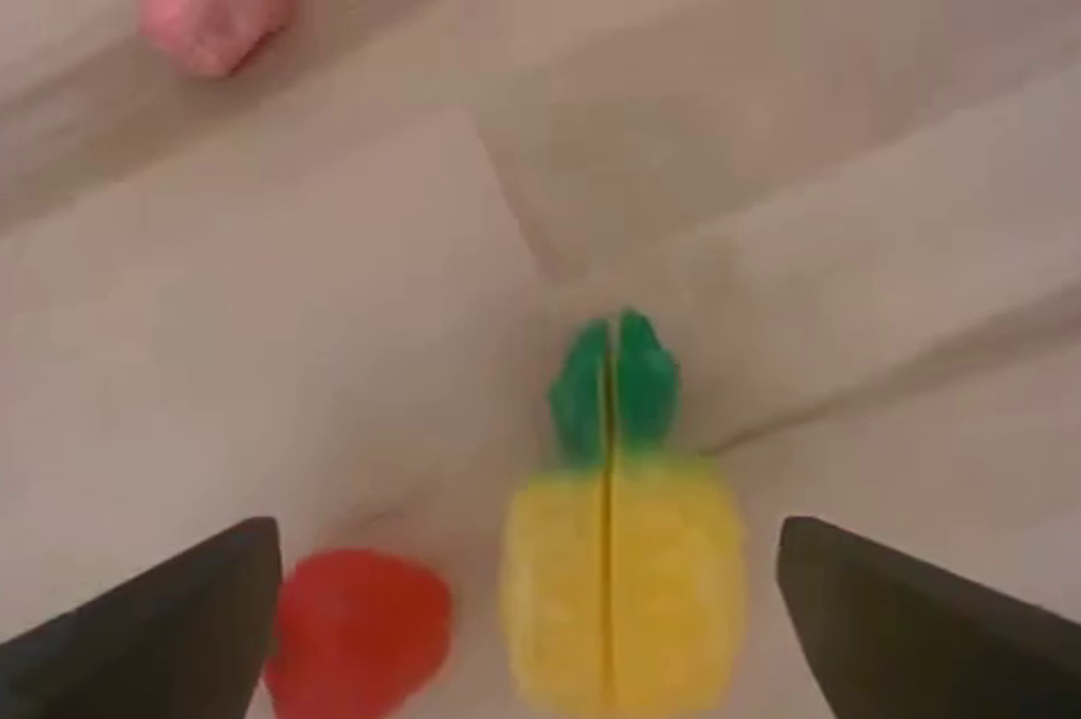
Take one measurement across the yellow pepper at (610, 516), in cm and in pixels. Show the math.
Real size ≈ 4.4 cm
Edges: (508, 516), (738, 516)
Apparent size = 738 − 508 = 230 px
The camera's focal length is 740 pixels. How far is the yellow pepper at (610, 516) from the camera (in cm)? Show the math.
Distance = focal length × real size / apparent size = 740 × 4.4 / 230 = 14.2 cm
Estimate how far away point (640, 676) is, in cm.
13.1
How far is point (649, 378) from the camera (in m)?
0.147
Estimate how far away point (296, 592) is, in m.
0.153
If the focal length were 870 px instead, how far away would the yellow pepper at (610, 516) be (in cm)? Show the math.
Distance = focal length × real size / apparent size = 870 × 4.4 / 230 = 16.6 cm
